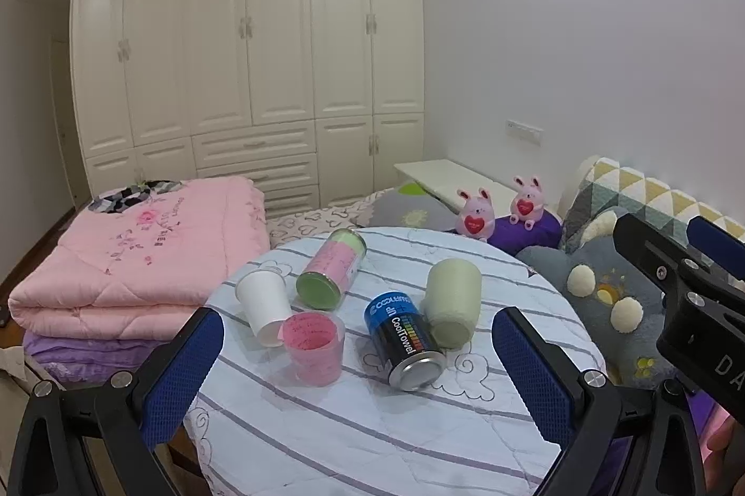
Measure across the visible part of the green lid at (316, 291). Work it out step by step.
True size ≈ 6.5 cm
Endpoints: (296, 281), (339, 302)
Size in pixels = √((339 - 296)² + (302 - 281)²) = 48 px
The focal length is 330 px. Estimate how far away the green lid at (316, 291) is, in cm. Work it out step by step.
Depth = focal length · true size / size in pixels = 330 · 6.5 / 48 = 44.7 cm
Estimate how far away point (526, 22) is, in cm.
116.1
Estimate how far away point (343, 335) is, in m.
0.328
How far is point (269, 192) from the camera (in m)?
2.071
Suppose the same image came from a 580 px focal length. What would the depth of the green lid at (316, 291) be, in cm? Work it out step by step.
Depth = focal length · true size / size in pixels = 580 · 6.5 / 48 = 78.5 cm
